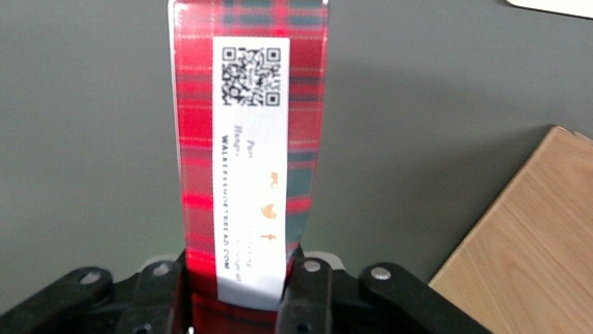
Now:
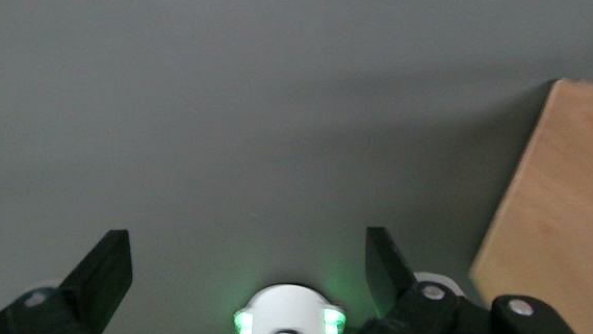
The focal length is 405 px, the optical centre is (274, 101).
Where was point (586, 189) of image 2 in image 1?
[560, 236]
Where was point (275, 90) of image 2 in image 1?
hidden
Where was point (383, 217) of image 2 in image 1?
[355, 219]
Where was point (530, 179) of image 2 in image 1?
[505, 214]
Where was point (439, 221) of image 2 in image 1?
[407, 234]
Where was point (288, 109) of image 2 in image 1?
hidden
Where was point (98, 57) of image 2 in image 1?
out of view
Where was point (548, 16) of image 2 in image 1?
[565, 62]
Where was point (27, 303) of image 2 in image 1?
on the gripper
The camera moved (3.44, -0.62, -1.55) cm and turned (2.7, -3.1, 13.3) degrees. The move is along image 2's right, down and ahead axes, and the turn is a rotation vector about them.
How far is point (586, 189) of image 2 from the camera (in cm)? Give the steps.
Same point in image 1: (560, 236)
Lens distortion: small
With the camera's turn undone = (560, 236) rotated by (-2.7, 3.1, -13.3) degrees = (626, 187)
Shift in x = 626 − 586 = 40 px
Pixels from centre = 626 − 274 = 352 px
Depth = (focal length × move right − pixels from centre × move ahead) ÷ shift = (405 × 3.44 − 352 × (-1.55)) ÷ 40 = (1393.2 − (-545.6)) ÷ 40 = 1938.8 ÷ 40 = 48.5 cm
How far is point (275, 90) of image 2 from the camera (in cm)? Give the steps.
Same point in image 1: hidden, so can't triangulate
Estimated depth ≈ 60.1 cm
